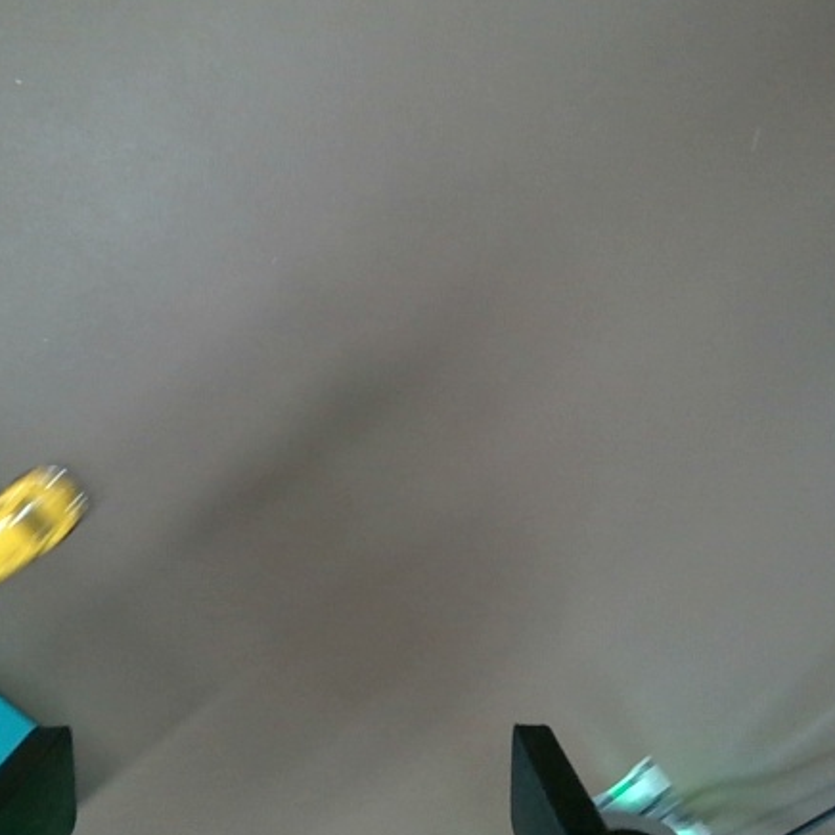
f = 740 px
Relative to the hand, does the yellow beetle car near (14, 527) fall on the left or right? Answer: Left.
how much further does the gripper need to advance to be level with the yellow beetle car near (14, 527)
[millimetres] Answer: 301mm.
